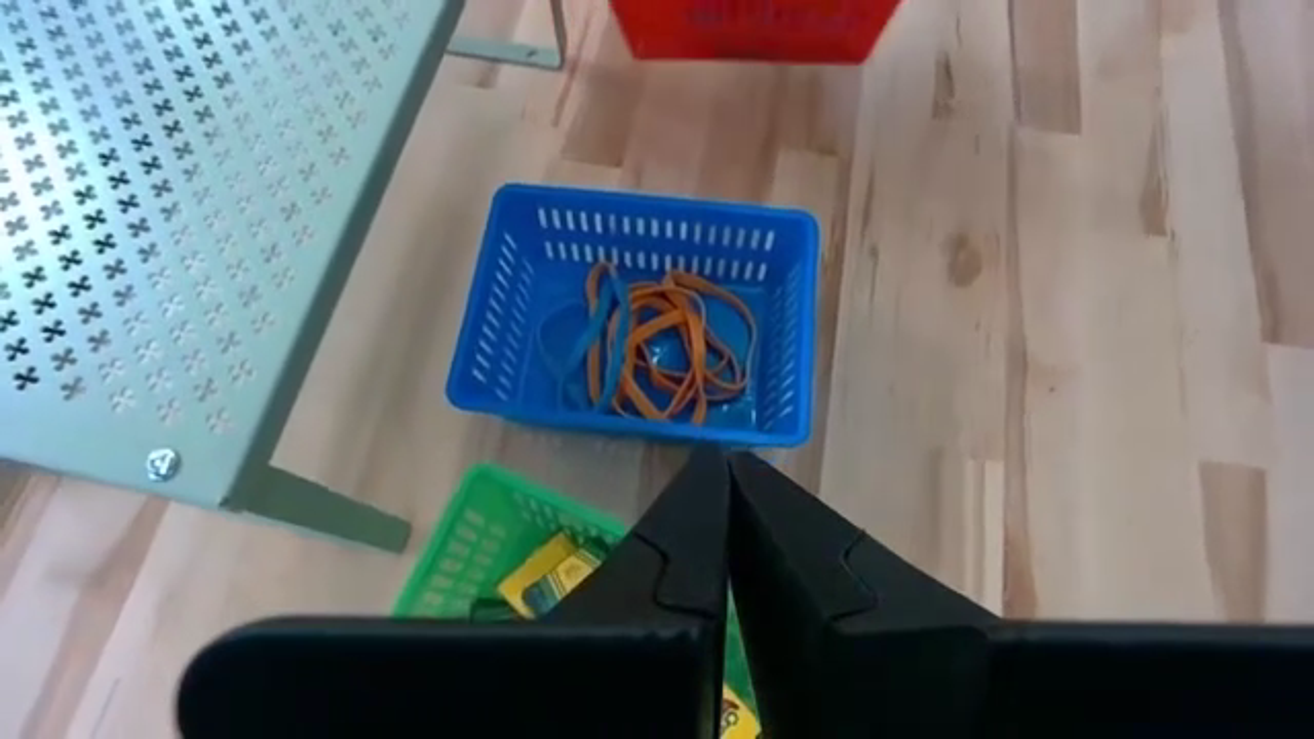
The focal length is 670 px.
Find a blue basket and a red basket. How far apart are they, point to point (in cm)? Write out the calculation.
Blue basket: pixel (563, 228), depth ≈ 33.2 cm
Red basket: pixel (824, 31), depth ≈ 39.3 cm
Offset in the image plane ≈ 19.6 cm
Depth offset = 39.3 - 33.2 = 6.1 cm
Straight-line distance = √(offset in the image plane² + depth offset²) = √(19.6² + 6.1²) = 20.5 cm
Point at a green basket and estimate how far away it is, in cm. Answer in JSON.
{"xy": [508, 514], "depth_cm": 29.4}
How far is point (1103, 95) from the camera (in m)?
0.40
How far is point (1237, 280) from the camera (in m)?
0.36
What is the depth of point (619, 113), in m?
0.40
